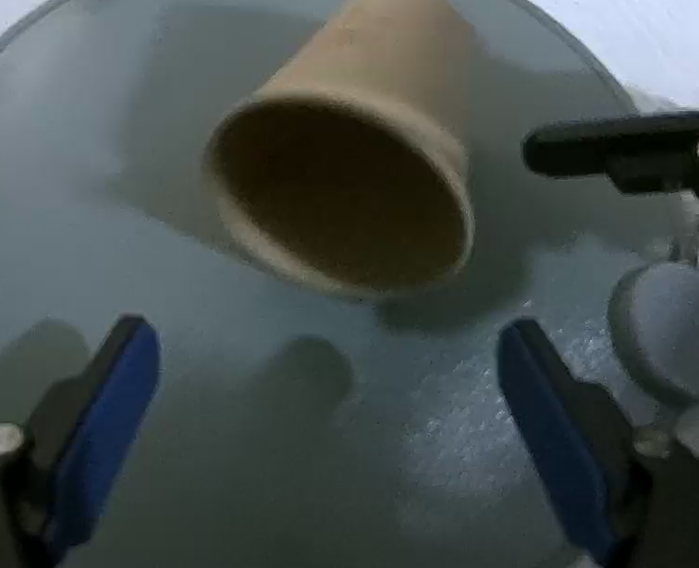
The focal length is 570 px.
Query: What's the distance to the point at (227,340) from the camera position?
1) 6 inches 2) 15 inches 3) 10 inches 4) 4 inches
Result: 1
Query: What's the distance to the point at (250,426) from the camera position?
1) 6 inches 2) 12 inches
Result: 1
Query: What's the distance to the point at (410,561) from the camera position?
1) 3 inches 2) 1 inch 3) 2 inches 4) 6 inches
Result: 4
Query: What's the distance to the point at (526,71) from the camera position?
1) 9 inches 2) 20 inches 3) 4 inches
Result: 1
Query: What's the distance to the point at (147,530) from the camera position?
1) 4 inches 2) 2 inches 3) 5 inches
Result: 3
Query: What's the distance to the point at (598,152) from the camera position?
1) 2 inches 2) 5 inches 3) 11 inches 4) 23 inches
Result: 2
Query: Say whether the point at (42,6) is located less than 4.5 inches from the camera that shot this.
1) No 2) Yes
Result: 1
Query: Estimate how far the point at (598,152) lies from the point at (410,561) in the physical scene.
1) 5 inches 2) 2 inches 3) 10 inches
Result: 1
